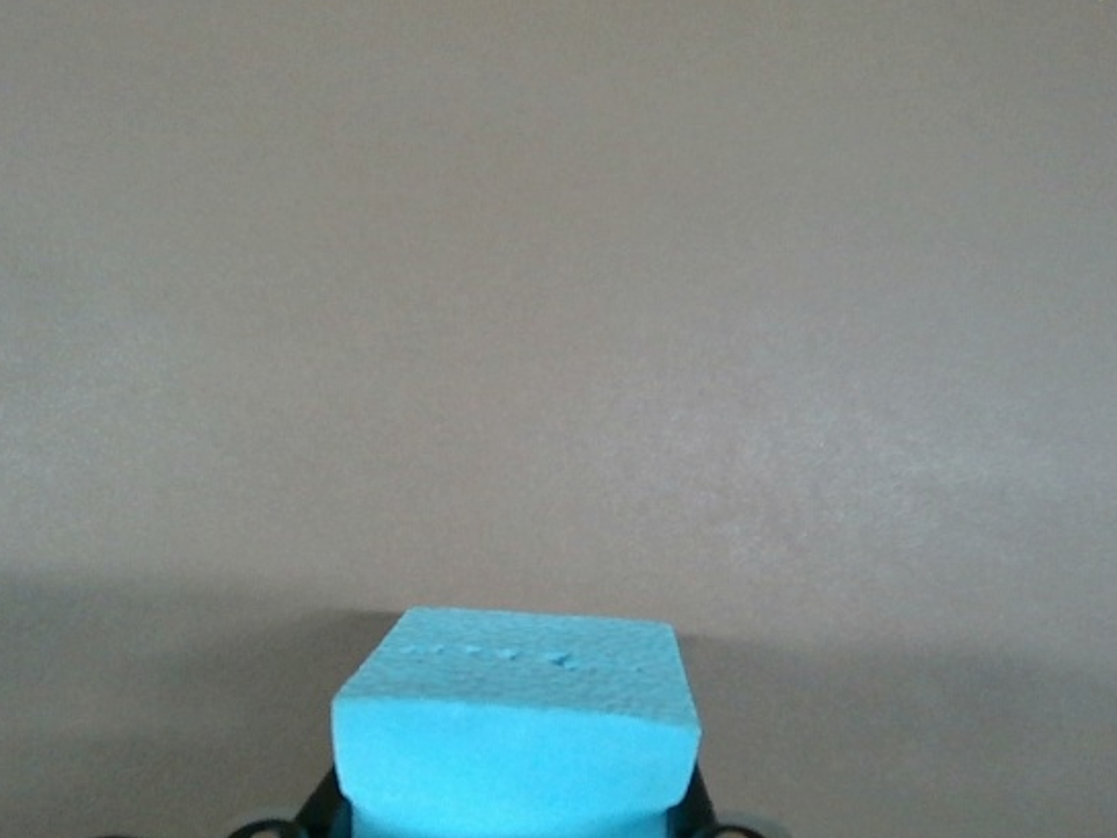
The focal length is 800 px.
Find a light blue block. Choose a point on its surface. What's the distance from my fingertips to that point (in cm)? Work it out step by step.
Where the fingertips would meet: pixel (521, 796), depth ≈ 16.4 cm
Light blue block: pixel (516, 748), depth ≈ 12.2 cm
Ahead = object depth - fingertip depth = 12.2 - 16.4 = -4.2 cm
Right of the fingertips ≈ 0.2 cm
Down from the fingertips ≈ -2.3 cm
Straight-line distance = √(ahead² + right² + down²) = √((-4.2)² + 0.2² + (-2.3)²) = 4.8 cm
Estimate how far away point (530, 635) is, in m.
0.16
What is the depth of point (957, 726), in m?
0.24
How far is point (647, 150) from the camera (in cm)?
23.7
